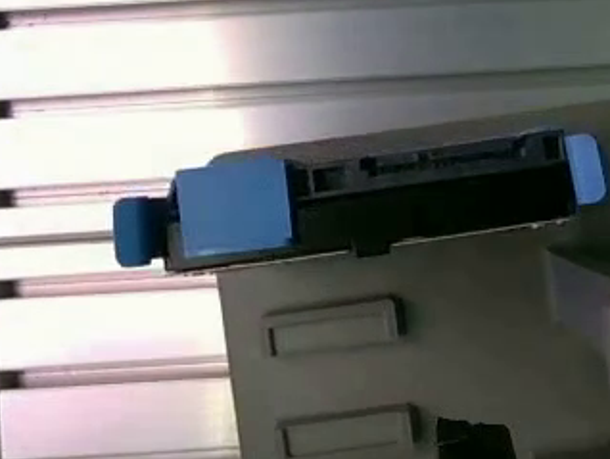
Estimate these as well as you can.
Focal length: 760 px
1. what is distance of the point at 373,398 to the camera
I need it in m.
~0.335 m
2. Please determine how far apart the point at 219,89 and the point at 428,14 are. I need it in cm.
~9.9 cm
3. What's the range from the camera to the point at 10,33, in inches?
~14.0 in
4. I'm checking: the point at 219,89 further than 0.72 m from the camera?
no
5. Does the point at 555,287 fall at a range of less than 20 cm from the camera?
no
